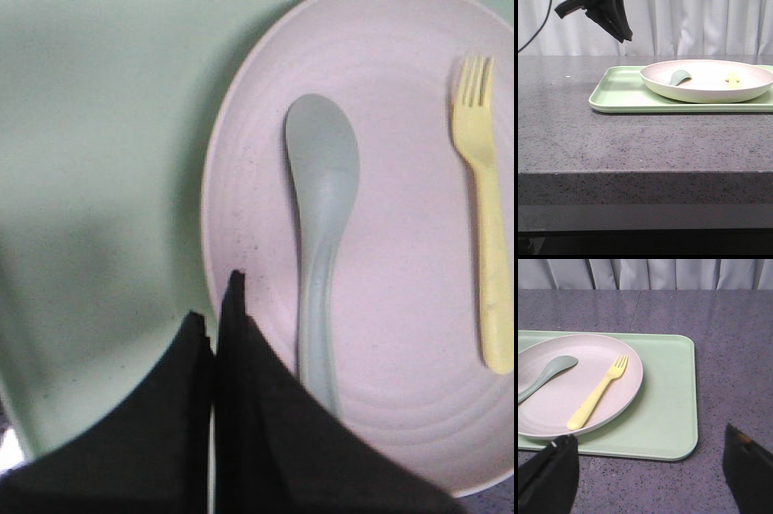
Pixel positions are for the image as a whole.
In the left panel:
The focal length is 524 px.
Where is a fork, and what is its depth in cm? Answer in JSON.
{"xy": [487, 258], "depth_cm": 27.0}
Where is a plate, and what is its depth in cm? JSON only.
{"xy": [396, 162], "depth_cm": 26.5}
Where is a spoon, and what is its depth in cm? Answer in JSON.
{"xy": [320, 215], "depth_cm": 23.3}
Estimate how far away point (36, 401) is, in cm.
18.8
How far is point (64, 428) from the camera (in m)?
0.19
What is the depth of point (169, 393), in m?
0.08
